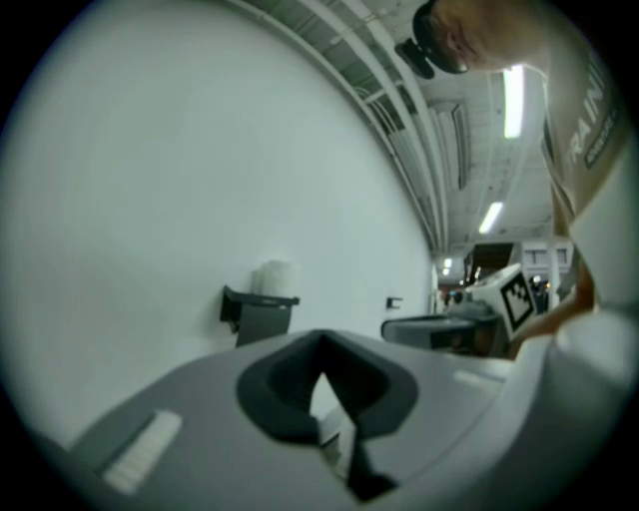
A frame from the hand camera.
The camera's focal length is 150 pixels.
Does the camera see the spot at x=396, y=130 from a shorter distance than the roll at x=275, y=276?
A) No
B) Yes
A) No
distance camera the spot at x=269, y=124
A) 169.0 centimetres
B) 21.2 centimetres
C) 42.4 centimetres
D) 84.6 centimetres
C) 42.4 centimetres
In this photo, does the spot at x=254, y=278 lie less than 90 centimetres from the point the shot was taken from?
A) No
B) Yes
B) Yes
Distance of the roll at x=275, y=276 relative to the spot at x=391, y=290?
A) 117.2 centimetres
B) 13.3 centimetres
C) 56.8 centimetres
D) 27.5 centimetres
A) 117.2 centimetres
